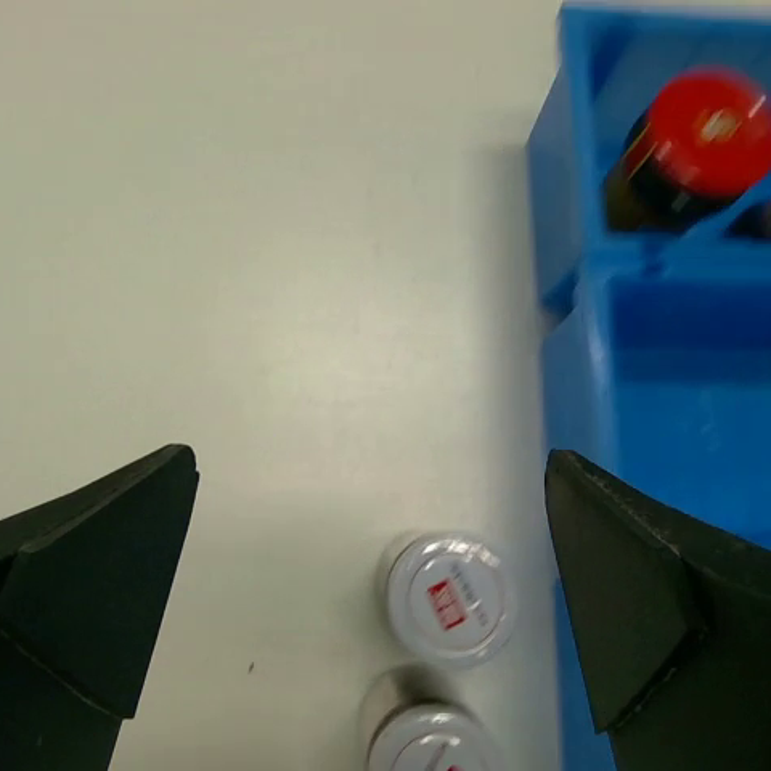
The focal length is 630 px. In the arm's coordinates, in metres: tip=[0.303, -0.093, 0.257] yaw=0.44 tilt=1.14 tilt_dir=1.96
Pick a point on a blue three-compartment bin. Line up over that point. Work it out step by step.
Blue three-compartment bin: pixel (731, 373)
Where the gripper would land: (333, 518)
Gap right in the image ≈ 0.267 m
Gap up in the image ≈ 0.100 m
Image right, in the arm's axes = (cos(yaw), sin(yaw)) = (cos(0.44), sin(0.44)) = (0.905, 0.426)
Image up, in the arm's axes = (-sin(yaw), cos(yaw)) = (-0.426, 0.905)
Move = gap right * image right + gap up * image up = 0.267 * (0.905, 0.426) + 0.100 * (-0.426, 0.905) = (0.199, 0.204) m
Goal = tip + move = (0.303, -0.093) + (0.199, 0.204) = (0.502, 0.111) m
Length of the move = sqrt(0.199^2 + 0.204^2) = 0.285 m
Lined up before moving (within 0.02 m)? 0.285 >= 0.02, so no
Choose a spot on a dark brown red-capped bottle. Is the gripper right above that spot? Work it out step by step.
Dark brown red-capped bottle: pixel (702, 143)
Where the gripper would land: (333, 518)
Gap right in the image ≈ 0.169 m
Gap up in the image ≈ 0.174 m
Image right, in the arm's axes = (cos(yaw), sin(yaw)) = (cos(0.44), sin(0.44)) = (0.905, 0.426)
Image up, in the arm's axes = (-sin(yaw), cos(yaw)) = (-0.426, 0.905)
Move = gap right * image right + gap up * image up = 0.169 * (0.905, 0.426) + 0.174 * (-0.426, 0.905) = (0.079, 0.229) m
Goal = tip + move = (0.303, -0.093) + (0.079, 0.229) = (0.382, 0.136) m
Length of the move = sqrt(0.079^2 + 0.229^2) = 0.242 m
Lined up (within 0.02 m)? 0.242 >= 0.02, so no
